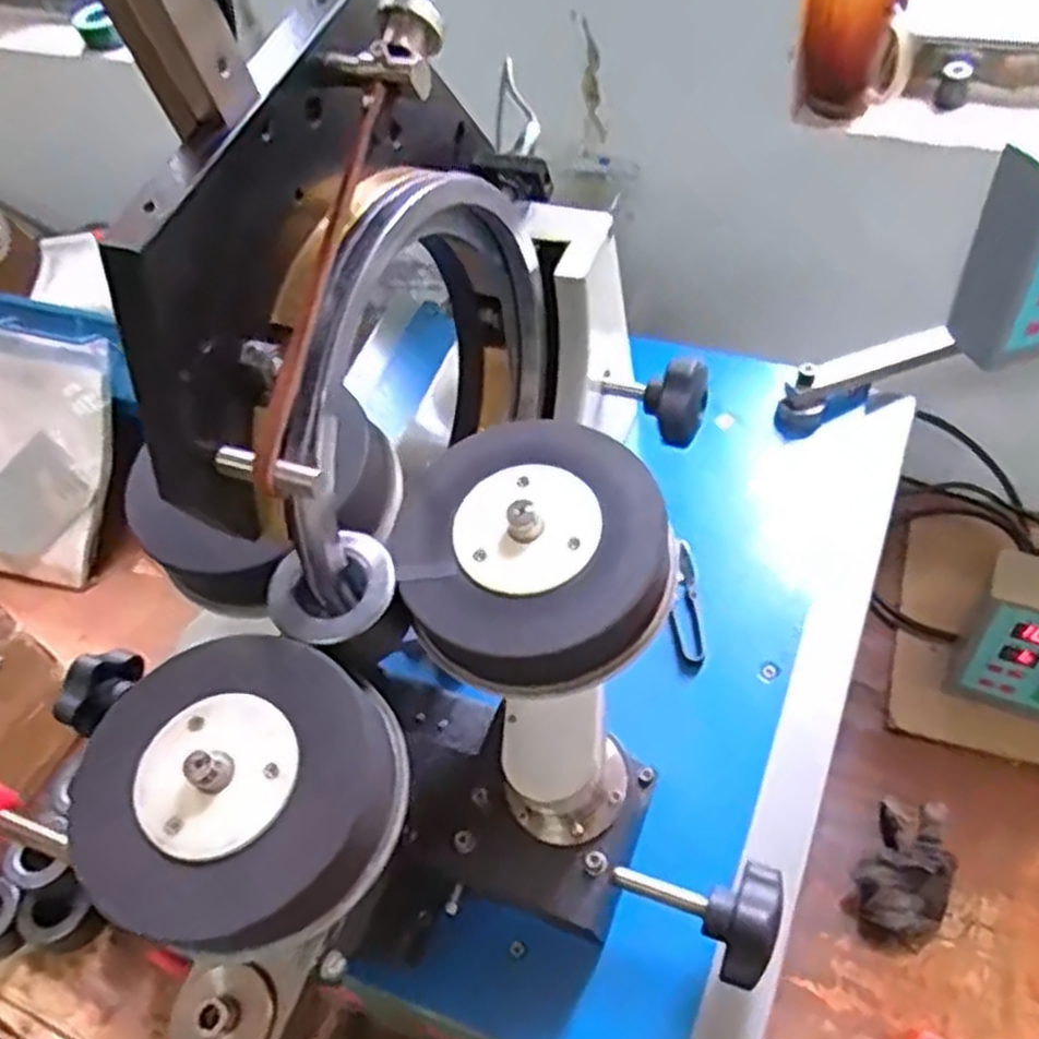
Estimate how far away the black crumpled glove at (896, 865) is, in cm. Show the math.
Edge pixels: (894, 800), (894, 945)
Actual size ≈ 11.9 cm
Size in the image = 945 − 800 = 145 px
Focal length ≈ 850 px
Depth = focal length × actual size / size in the image = 850 × 11.9 / 145 = 69.8 cm
